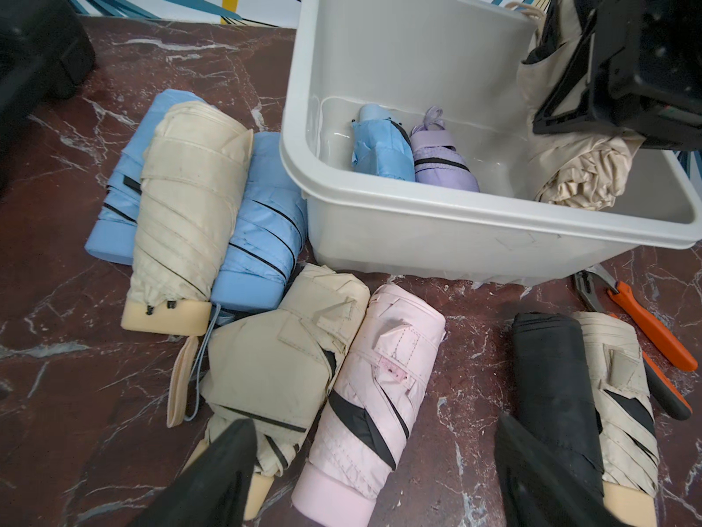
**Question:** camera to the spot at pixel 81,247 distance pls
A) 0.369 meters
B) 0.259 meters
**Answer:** B

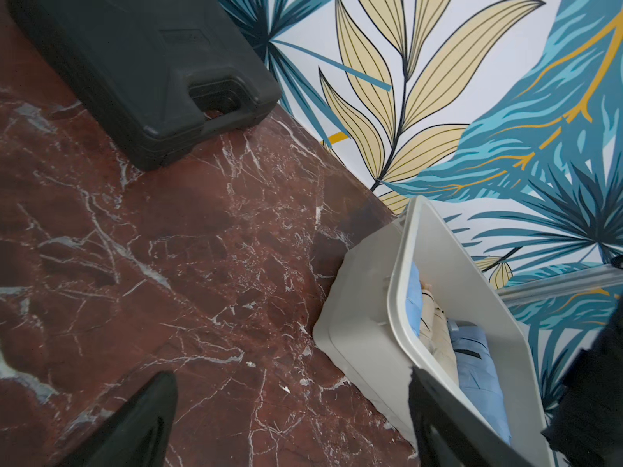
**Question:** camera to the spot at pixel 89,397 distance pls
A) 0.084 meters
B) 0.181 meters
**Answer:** B

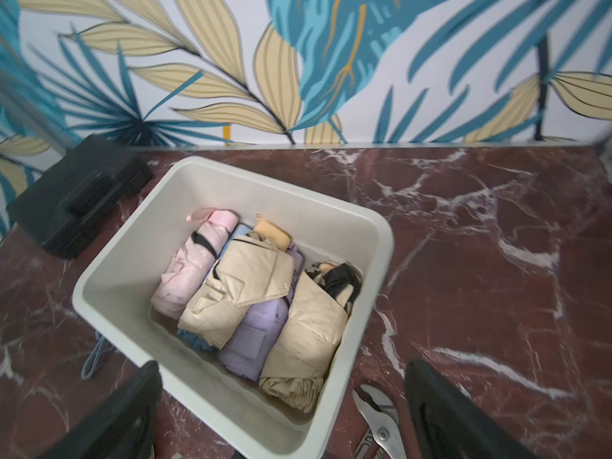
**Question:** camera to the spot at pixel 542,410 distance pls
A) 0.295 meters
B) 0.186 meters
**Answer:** A

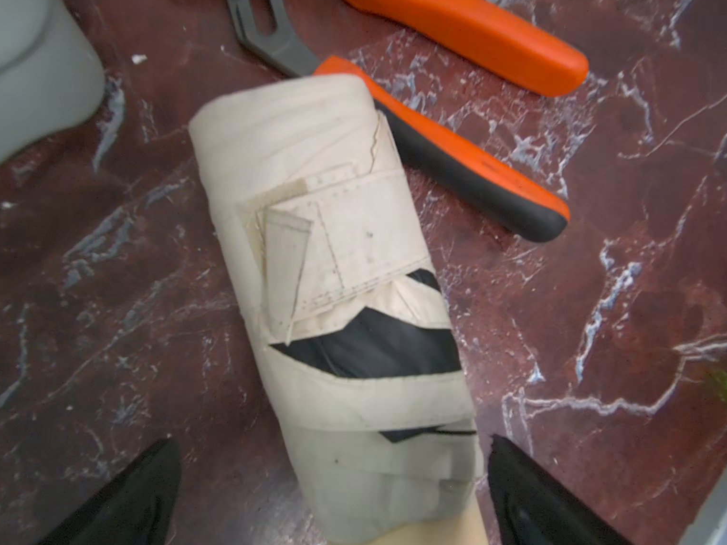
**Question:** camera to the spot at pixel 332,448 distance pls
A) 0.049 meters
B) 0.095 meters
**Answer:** B

